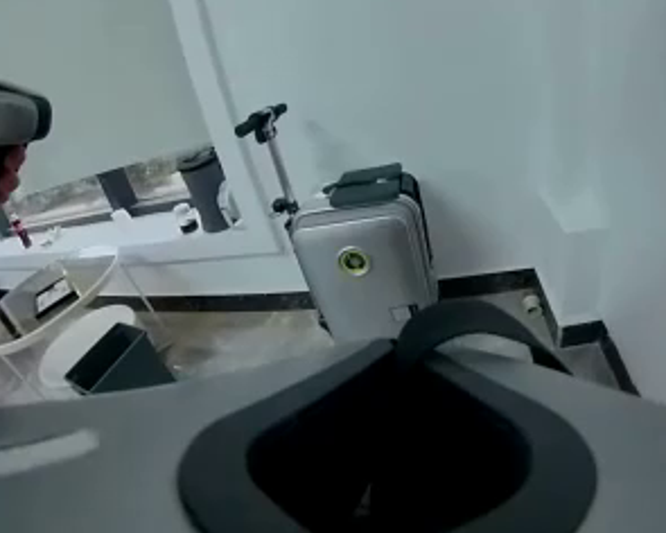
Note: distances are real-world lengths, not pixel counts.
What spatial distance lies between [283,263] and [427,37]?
93.6cm

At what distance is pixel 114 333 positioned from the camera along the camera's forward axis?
1.19 m

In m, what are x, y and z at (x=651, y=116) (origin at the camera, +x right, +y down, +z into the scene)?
(0.546, -0.235, 0.387)

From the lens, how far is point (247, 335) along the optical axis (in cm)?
145.0

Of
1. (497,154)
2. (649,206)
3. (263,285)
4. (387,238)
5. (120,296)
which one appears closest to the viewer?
(649,206)

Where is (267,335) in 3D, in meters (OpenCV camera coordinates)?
(-0.262, 0.276, 1.411)

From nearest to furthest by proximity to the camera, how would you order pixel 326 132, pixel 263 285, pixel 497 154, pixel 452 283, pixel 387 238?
pixel 387 238
pixel 497 154
pixel 326 132
pixel 452 283
pixel 263 285

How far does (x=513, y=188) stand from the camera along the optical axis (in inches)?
36.21

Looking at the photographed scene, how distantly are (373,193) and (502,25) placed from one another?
55.7 cm

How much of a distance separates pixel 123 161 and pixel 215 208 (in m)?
0.62

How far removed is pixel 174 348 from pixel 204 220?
60.3 cm

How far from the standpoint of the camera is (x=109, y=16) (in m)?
1.08

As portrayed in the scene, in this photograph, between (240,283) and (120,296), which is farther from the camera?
(120,296)

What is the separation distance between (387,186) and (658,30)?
25.81 inches

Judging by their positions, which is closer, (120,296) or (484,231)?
(484,231)

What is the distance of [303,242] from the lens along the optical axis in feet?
2.81

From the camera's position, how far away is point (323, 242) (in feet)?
2.74

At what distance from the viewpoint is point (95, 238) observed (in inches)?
68.22

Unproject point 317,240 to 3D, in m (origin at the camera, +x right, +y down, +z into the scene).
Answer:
(-0.039, -0.062, 0.837)

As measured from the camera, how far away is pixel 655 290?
1.673 ft

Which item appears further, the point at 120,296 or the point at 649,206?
the point at 120,296

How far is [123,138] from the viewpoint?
1.39 meters

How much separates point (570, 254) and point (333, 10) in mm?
919
